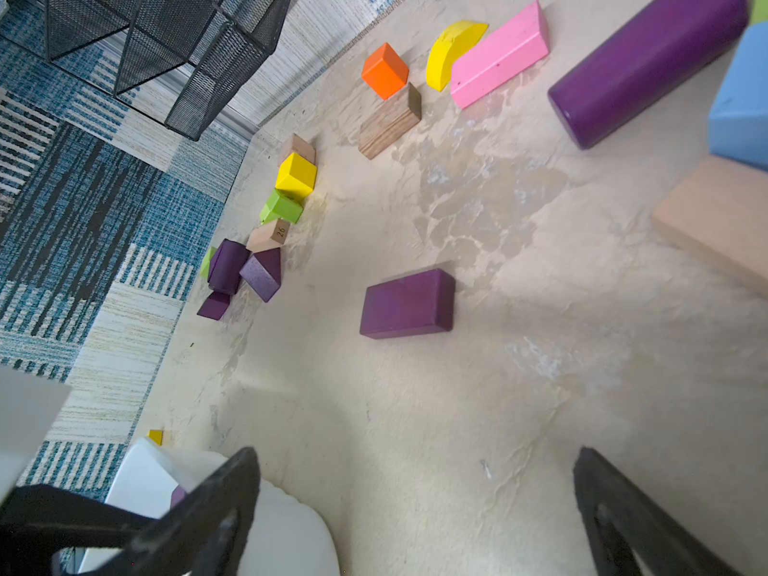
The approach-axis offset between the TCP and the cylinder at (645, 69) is 8 centimeters.
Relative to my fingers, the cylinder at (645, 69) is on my right.
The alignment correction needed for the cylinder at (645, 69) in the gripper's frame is 8 centimeters right and 10 centimeters up.
